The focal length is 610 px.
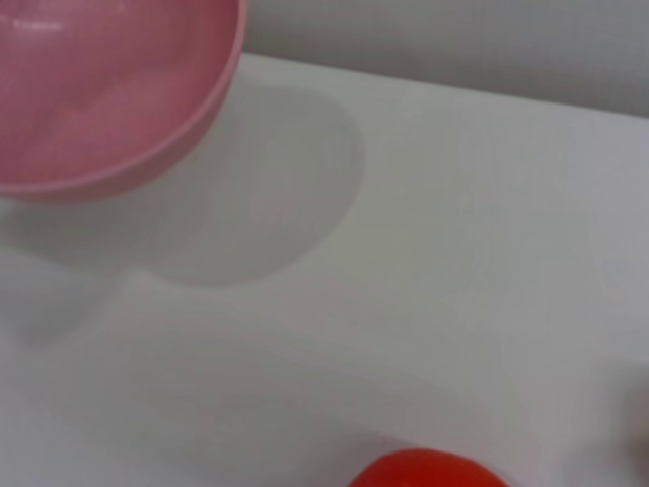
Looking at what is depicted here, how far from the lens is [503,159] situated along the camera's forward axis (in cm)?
33.9

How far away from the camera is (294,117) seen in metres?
0.383

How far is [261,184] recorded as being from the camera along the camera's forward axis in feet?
1.151

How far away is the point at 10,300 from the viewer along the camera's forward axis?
0.318 meters

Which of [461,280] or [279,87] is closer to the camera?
[461,280]

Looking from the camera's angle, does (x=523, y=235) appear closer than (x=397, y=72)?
Yes

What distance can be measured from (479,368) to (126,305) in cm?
17.4

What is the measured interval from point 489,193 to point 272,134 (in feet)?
0.443

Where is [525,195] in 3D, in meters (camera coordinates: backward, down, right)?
(-0.320, -0.026, 0.101)

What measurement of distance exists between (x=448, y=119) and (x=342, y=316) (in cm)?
14.7

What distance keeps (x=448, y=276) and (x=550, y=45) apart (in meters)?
0.167

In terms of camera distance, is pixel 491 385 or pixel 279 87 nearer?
pixel 491 385

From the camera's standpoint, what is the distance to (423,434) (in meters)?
0.255

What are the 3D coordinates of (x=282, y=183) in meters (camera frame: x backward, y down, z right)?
(-0.350, -0.035, -0.028)

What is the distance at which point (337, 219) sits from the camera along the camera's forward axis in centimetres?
33.0

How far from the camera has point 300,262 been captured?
0.315 m

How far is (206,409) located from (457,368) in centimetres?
11.2

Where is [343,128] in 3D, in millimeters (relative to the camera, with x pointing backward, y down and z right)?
(-372, -71, 7)

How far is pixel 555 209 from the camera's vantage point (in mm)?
311

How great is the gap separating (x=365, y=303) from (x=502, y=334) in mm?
64

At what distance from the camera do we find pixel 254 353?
0.286m
